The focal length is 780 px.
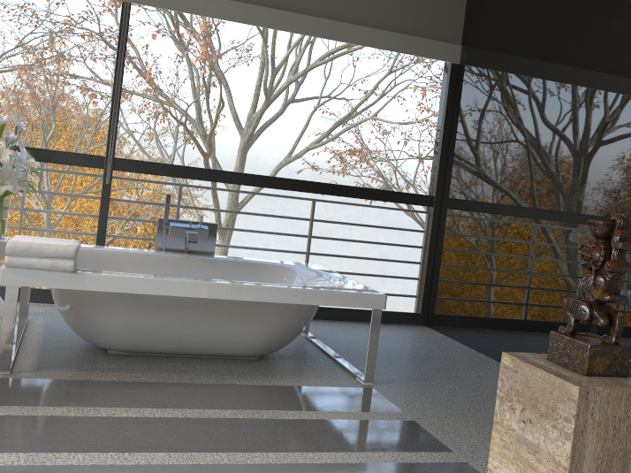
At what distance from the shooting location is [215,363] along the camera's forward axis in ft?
14.6

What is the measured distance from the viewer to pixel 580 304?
1853 mm

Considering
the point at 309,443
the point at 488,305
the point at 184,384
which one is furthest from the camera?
the point at 488,305

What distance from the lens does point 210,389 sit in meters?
3.91

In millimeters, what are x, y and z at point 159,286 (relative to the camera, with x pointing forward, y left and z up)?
(3957, 774, -245)

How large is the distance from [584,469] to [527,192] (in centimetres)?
368

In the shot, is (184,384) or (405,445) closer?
(405,445)

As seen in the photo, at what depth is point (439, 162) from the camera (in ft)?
20.9

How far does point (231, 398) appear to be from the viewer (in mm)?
3793

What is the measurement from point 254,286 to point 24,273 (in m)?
1.11

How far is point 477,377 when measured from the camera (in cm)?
479

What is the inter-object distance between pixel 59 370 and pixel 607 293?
2957mm

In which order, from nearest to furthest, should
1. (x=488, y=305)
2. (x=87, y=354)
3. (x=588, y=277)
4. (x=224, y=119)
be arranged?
(x=588, y=277) → (x=87, y=354) → (x=488, y=305) → (x=224, y=119)

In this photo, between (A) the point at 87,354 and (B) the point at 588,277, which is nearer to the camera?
(B) the point at 588,277

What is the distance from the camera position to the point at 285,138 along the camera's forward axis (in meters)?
7.78

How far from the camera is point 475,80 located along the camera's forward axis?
6029 mm

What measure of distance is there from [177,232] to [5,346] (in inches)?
65.1

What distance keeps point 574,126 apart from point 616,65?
47 centimetres

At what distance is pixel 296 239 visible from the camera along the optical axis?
7787mm

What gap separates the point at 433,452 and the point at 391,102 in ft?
18.3

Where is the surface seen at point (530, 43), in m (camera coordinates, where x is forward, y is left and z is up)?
(5.30, -1.48, 1.33)

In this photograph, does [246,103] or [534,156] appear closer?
[534,156]

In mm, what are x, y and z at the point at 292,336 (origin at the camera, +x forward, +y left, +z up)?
(4595, 134, -580)
